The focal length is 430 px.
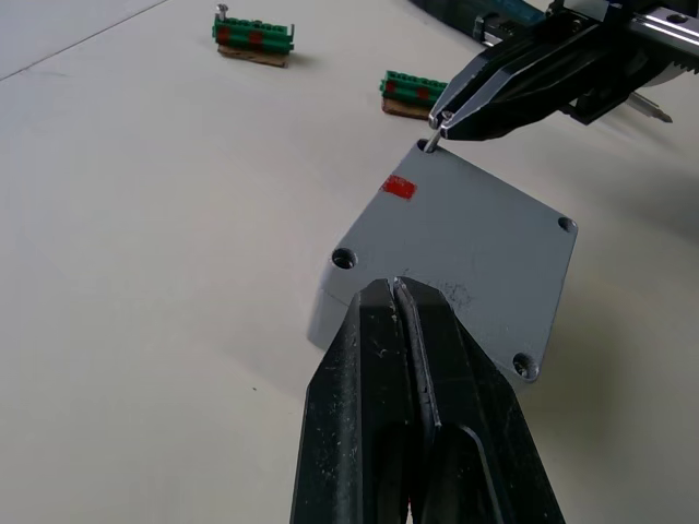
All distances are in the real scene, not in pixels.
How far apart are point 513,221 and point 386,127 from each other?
0.131 metres

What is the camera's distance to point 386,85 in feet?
0.853

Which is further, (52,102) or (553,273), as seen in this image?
(52,102)

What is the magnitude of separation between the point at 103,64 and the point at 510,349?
0.250 m

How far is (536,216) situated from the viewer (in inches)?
6.10

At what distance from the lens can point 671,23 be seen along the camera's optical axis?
0.477 ft

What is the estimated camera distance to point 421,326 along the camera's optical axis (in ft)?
0.233

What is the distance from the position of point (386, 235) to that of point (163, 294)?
93mm

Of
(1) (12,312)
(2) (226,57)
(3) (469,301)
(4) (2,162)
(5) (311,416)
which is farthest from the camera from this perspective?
(2) (226,57)

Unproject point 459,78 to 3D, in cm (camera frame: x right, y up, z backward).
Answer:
(4.2, 7.1, -16.6)

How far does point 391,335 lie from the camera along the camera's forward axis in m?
0.070

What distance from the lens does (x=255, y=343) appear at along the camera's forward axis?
0.169 metres

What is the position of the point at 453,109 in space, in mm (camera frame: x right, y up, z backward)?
(40, 58, -165)

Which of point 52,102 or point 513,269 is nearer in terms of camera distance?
point 513,269

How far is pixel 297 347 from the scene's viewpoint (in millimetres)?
173

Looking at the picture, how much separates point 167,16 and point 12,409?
0.237 m

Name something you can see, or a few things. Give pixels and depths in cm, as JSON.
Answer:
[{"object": "small screw", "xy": [431, 141], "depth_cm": 16.5}]

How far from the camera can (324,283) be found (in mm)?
135
